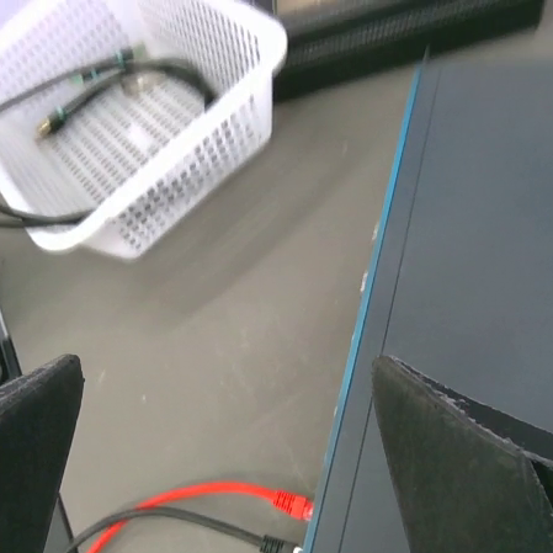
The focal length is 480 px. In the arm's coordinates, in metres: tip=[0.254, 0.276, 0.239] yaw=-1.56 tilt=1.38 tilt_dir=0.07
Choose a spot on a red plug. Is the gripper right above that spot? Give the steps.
Red plug: pixel (291, 503)
Where the gripper would land: (322, 463)
Error right in the image ≈ -0.023 m
Error up in the image ≈ -0.021 m
Image right, in the arm's axes = (cos(yaw), sin(yaw)) = (cos(-1.56), sin(-1.56)) = (0.011, -1.000)
Image up, in the arm's axes = (-sin(yaw), cos(yaw)) = (1.000, 0.011)
Move = error right · image right + error up · image up = -0.023 · (0.011, -1.000) + (-0.021) · (1.000, 0.011) = (-0.021, 0.023) m
Target = tip + move = (0.254, 0.276) + (-0.021, 0.023) = (0.233, 0.299) m
Distance to move = √((-0.021)² + 0.023²) = 0.031 m
Lined up (within 0.02 m)? 0.031 ≥ 0.02, so no
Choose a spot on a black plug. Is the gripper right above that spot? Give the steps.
Black plug: pixel (275, 547)
Where the gripper would land: (322, 463)
Error right in the image ≈ -0.035 m
Error up in the image ≈ -0.046 m
Image right, in the arm's axes = (cos(yaw), sin(yaw)) = (cos(-1.56), sin(-1.56)) = (0.011, -1.000)
Image up, in the arm's axes = (-sin(yaw), cos(yaw)) = (1.000, 0.011)
Move = error right · image right + error up · image up = -0.035 · (0.011, -1.000) + (-0.046) · (1.000, 0.011) = (-0.046, 0.034) m
Target = tip + move = (0.254, 0.276) + (-0.046, 0.034) = (0.208, 0.310) m
Distance to move = √((-0.046)² + 0.034²) = 0.057 m
Lined up (within 0.02 m)? 0.057 ≥ 0.02, so no
